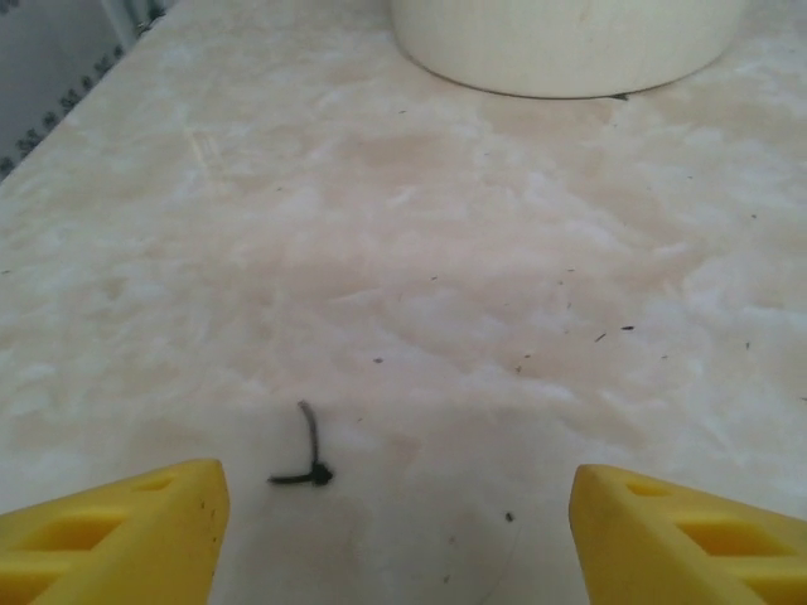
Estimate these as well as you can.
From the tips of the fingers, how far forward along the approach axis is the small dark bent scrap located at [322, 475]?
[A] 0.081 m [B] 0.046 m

[B] 0.046 m

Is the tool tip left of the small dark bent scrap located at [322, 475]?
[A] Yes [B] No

[B] No

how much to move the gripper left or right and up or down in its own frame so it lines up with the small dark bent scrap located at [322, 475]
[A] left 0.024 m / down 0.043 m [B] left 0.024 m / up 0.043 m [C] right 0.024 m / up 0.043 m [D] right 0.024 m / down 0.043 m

[A] left 0.024 m / down 0.043 m

